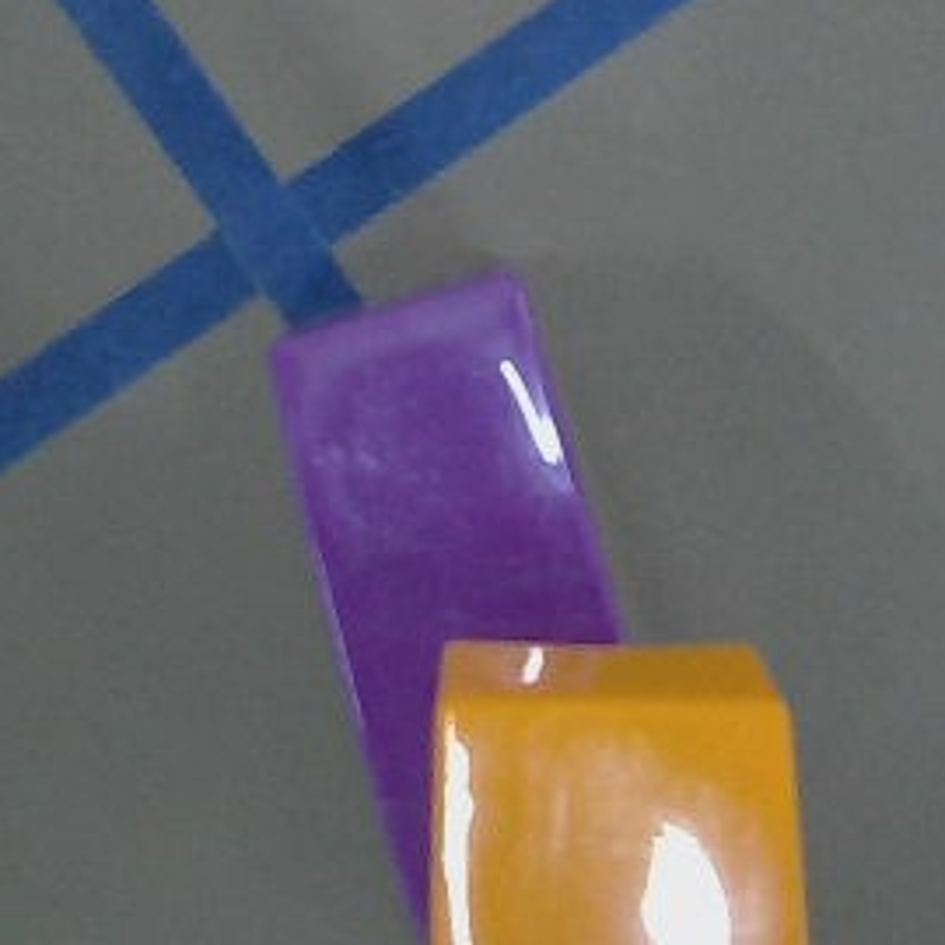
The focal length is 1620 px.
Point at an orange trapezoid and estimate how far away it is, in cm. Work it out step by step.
Position in the image: (614, 876)
Endpoints: (432, 876), (806, 876)
Size in pixels = 806 - 432 = 374 px
Physical size ≈ 3.1 cm
Distance = focal length * physical size / size in pixels = 1620 * 3.1 / 374 = 13.4 cm
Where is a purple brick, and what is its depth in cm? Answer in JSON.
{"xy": [442, 495], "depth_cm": 17.5}
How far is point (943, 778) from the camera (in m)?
0.210
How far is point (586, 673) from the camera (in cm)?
14.3
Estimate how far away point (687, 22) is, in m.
0.203
